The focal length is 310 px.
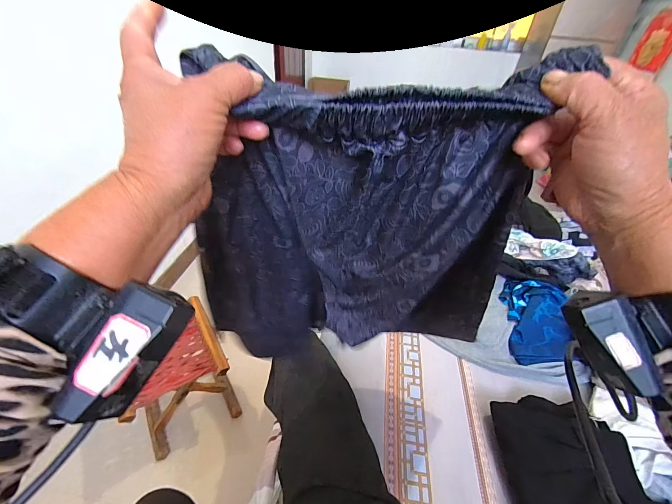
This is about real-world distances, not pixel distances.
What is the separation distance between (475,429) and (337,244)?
509 millimetres

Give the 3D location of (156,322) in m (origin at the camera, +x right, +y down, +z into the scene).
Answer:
(-0.089, 0.035, 0.154)

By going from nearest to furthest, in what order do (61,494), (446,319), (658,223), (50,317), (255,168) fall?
(50,317) < (658,223) < (255,168) < (446,319) < (61,494)

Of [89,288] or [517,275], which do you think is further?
[517,275]

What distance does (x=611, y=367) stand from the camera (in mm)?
209

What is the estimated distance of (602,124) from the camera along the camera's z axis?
0.192 metres

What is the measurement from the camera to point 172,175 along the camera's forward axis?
179 millimetres

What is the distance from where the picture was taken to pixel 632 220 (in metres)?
0.200

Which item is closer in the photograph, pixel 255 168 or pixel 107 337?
pixel 107 337

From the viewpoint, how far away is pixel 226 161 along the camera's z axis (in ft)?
0.945

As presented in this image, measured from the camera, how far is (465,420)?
0.625 meters

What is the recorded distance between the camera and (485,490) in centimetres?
53.4

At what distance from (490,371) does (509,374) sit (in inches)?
1.62

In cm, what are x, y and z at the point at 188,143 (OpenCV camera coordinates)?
(-8.5, -6.3, 17.9)

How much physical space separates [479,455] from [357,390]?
254mm

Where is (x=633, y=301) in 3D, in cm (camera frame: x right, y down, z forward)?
(20.0, 3.4, 20.8)

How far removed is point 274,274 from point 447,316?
27.9 cm

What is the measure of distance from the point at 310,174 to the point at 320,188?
0.022m

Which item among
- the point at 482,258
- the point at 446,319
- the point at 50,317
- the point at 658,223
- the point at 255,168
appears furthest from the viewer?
the point at 446,319

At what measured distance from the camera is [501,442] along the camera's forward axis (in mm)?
596

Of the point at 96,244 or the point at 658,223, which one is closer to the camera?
the point at 96,244

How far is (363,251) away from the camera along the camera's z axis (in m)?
0.387

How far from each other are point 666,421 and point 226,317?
0.494 meters
